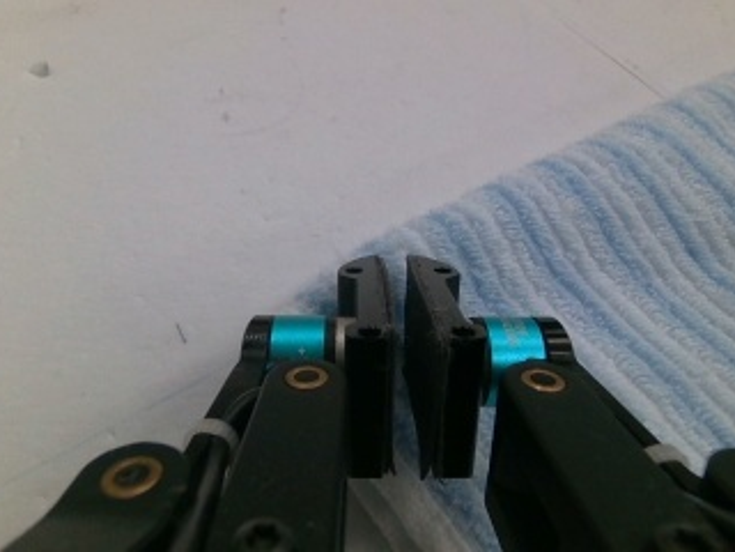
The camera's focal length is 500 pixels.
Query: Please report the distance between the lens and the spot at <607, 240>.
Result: 12.5 cm.
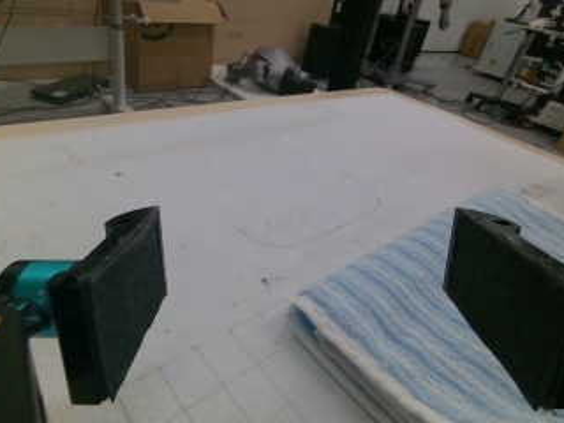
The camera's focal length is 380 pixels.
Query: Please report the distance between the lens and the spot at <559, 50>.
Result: 349.9 cm.
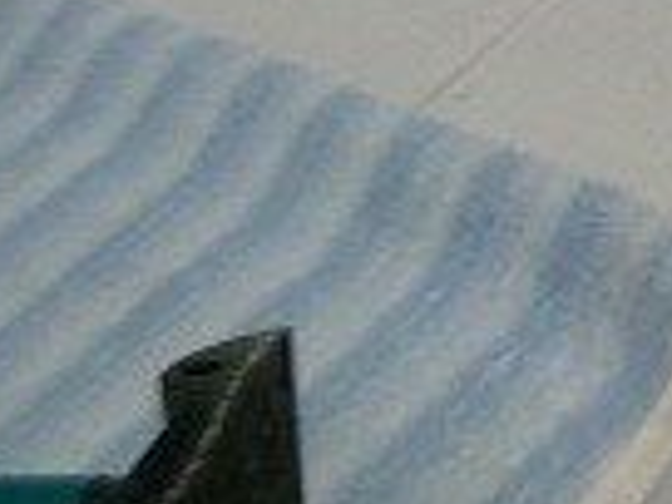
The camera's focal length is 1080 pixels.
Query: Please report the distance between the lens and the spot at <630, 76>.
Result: 22.6 cm.
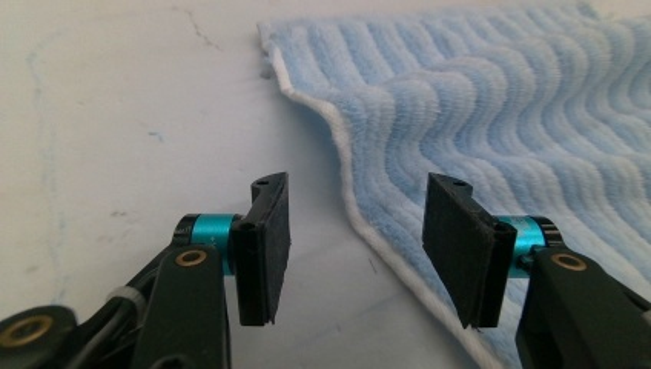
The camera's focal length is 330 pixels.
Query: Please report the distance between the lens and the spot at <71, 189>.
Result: 11.5 cm.
